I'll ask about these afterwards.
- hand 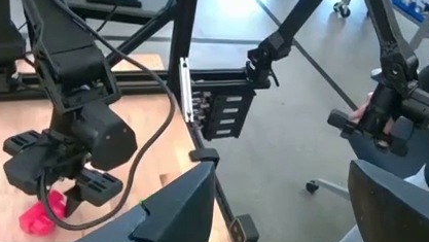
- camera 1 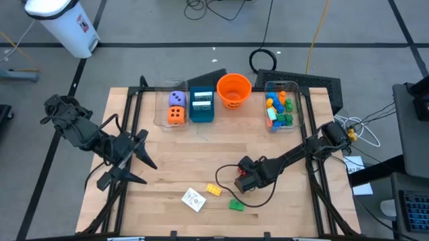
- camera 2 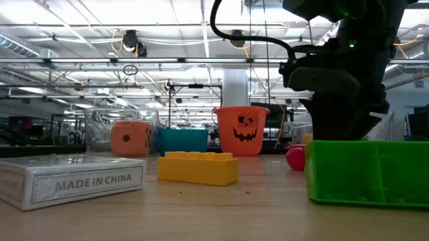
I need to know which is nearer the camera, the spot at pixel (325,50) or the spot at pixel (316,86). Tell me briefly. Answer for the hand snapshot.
The spot at pixel (316,86) is nearer the lens.
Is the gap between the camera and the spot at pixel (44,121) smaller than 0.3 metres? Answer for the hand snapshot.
No
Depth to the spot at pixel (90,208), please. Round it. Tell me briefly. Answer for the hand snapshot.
The spot at pixel (90,208) sits about 0.6 metres away.
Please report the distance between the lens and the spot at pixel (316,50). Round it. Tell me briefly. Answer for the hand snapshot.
Looks like 3.2 metres.
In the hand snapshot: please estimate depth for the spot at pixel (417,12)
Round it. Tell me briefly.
About 3.1 metres.
